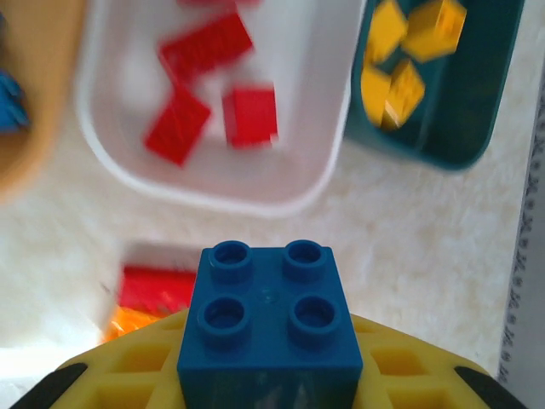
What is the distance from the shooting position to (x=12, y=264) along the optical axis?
8.71 inches

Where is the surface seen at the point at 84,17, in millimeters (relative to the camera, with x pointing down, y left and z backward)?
(-96, 92, -168)

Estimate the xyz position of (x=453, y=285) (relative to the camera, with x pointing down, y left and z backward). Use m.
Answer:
(0.093, -0.224, -0.398)

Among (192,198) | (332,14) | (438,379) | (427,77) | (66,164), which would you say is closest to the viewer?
(438,379)

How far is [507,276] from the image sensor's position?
441mm

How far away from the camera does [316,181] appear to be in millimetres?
235

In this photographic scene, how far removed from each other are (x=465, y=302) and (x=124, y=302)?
39.3cm

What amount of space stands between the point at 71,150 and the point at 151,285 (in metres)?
0.107

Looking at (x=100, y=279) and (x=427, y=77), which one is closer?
(x=100, y=279)

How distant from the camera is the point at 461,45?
34.1 cm

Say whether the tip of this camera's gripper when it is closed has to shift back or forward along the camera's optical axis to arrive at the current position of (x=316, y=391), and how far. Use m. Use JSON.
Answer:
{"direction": "back", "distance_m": 0.032}

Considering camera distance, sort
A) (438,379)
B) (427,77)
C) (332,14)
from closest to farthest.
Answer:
(438,379) < (332,14) < (427,77)

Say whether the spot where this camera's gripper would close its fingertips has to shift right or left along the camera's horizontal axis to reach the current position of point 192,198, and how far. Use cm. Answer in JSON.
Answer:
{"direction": "left", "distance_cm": 4.5}

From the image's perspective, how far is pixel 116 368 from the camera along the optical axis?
0.062 metres

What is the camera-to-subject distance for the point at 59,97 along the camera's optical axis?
0.219 meters

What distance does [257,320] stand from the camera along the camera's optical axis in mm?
68

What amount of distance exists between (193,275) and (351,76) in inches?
7.29

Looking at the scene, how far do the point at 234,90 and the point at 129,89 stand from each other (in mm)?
74

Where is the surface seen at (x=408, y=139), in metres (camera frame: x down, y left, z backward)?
(-0.070, -0.145, -0.342)

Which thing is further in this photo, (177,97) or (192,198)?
(177,97)

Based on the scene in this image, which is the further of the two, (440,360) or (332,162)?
(332,162)

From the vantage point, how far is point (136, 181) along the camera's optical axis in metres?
0.186

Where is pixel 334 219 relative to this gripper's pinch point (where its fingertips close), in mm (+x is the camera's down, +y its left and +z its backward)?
(-23, -64, -227)

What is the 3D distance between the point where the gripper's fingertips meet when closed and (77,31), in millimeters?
176

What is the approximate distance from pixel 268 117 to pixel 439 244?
0.263m

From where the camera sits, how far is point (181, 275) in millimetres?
248

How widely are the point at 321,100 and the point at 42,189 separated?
208 millimetres
